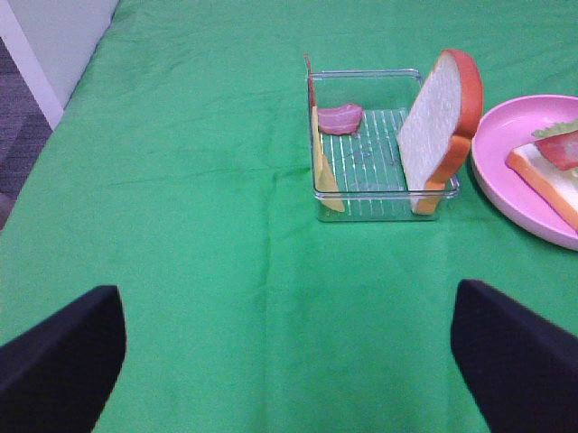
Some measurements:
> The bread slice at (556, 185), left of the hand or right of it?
Right
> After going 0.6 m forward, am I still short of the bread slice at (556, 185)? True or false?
False
